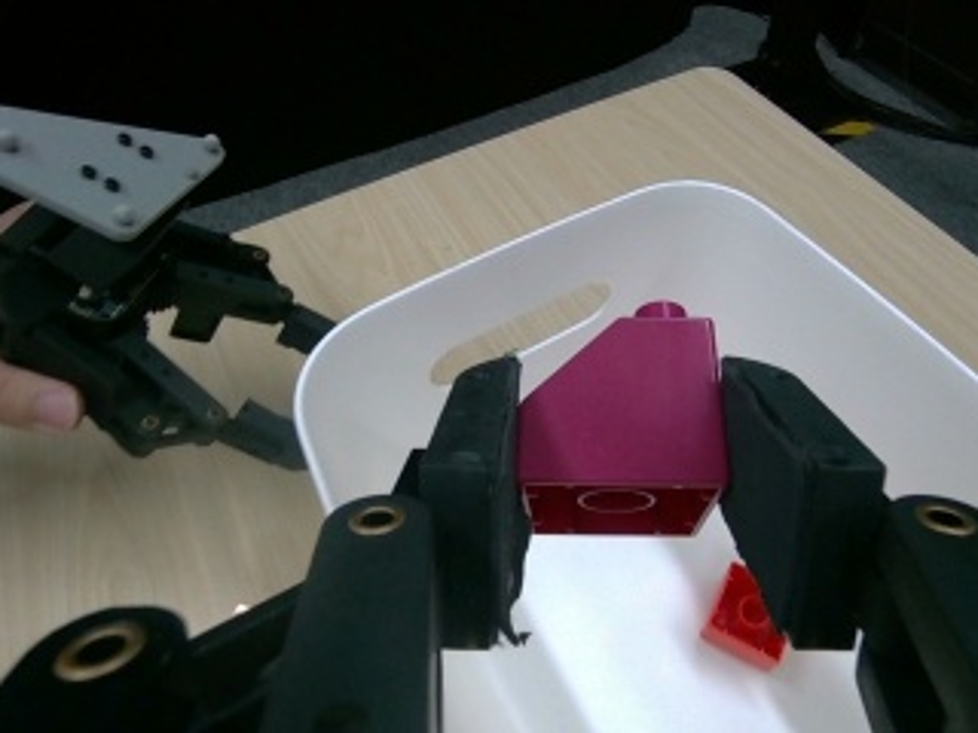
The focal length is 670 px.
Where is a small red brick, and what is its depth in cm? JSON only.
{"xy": [741, 612], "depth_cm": 27.8}
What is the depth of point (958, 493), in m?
0.223
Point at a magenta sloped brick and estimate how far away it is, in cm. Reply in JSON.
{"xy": [625, 419], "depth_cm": 10.0}
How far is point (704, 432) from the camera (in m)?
0.097
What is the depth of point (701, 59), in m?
1.505
